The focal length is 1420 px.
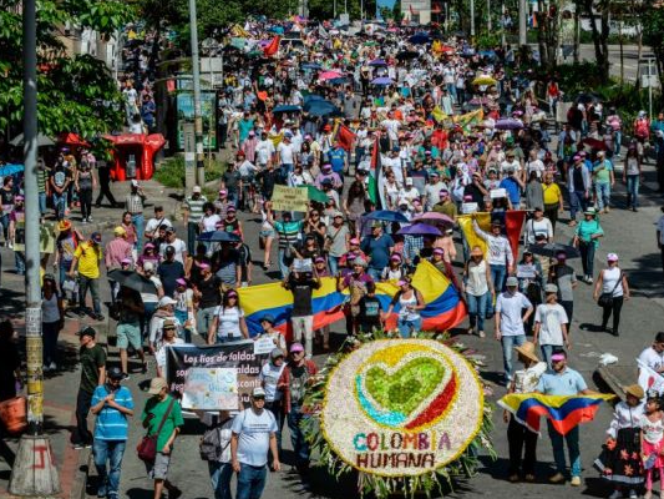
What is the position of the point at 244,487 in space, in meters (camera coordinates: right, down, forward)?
(-0.89, 2.43, 14.58)

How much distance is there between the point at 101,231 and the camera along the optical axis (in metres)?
32.7

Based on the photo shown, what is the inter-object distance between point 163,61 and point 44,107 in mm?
28207

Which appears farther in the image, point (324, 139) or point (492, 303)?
point (324, 139)

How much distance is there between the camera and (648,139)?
41434 millimetres

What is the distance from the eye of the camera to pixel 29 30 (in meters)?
16.5

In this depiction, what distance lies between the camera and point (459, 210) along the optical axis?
30387 mm

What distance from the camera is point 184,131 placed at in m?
37.5

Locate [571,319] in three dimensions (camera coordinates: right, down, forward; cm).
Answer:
(391, 115, 2324)

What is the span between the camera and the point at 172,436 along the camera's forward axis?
1550 cm

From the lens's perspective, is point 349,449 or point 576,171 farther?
point 576,171

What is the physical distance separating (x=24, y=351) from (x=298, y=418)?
7.43 metres

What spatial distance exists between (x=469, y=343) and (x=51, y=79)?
311 inches

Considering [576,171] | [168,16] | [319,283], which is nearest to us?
[319,283]

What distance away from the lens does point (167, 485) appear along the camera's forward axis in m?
16.0

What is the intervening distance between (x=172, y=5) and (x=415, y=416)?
31060 millimetres

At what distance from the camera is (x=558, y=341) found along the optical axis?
63.4 ft

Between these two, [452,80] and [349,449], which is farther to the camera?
[452,80]

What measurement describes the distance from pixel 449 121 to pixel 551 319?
2285cm

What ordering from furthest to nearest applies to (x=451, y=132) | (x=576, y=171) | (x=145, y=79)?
(x=145, y=79) > (x=451, y=132) > (x=576, y=171)

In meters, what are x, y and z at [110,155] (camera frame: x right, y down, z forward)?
(-2.97, -1.26, 19.10)

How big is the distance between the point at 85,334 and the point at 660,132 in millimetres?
22482

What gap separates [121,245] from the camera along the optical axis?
79.1 feet
